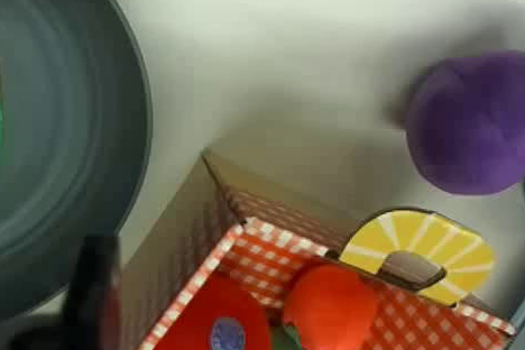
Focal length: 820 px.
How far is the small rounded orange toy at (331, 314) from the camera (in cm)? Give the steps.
Physical size ≈ 5.1 cm
Endpoints: (285, 299), (372, 328)
Apparent size = √((372 - 285)² + (328 - 299)²) = 92 px
Depth = focal length · physical size / apparent size = 820 · 5.1 / 92 = 45.5 cm
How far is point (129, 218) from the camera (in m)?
0.456
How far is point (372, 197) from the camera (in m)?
0.486
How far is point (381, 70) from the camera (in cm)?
43.8
